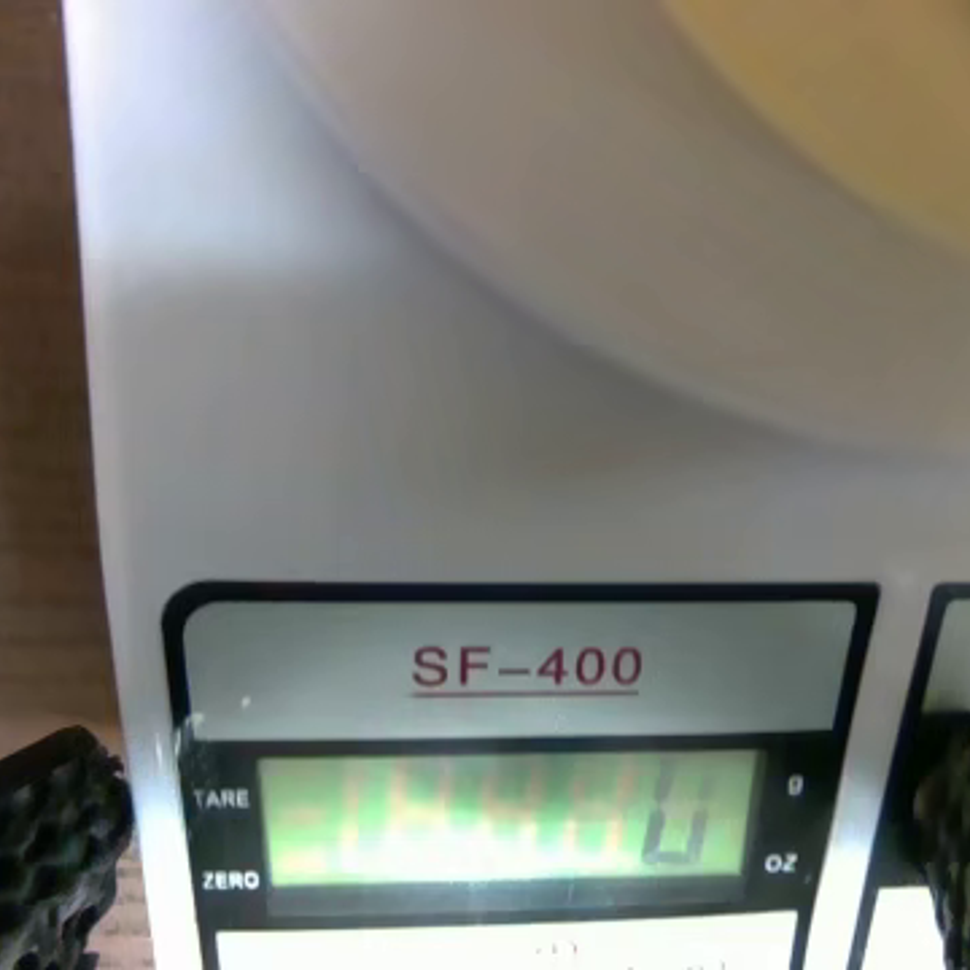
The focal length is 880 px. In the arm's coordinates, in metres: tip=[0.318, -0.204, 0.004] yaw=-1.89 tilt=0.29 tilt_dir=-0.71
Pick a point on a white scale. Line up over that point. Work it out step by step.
White scale: pixel (521, 607)
Going straight down, the gripper lands at: (529, 795)
Offset right in the picture ≈ -0.002 m
Offset up in the picture ≈ 0.025 m
Picture right, in the arm's axes = (cos(yaw), sin(yaw)) = (cos(-1.89), sin(-1.89)) = (-0.314, -0.949)
Picture up, in the arm's axes = (-sin(yaw), cos(yaw)) = (0.949, -0.314)
Move = offset right × picture right + offset up × picture up = -0.002 × (-0.314, -0.949) + 0.025 × (0.949, -0.314) = (0.024, -0.006) m
Target = tip + move = (0.318, -0.204) + (0.024, -0.006) = (0.342, -0.210) m
Distance to move = √(0.024² + (-0.006)²) = 0.025 m
Lined up before moving (within 0.02 m)? 0.025 ≥ 0.02, so no
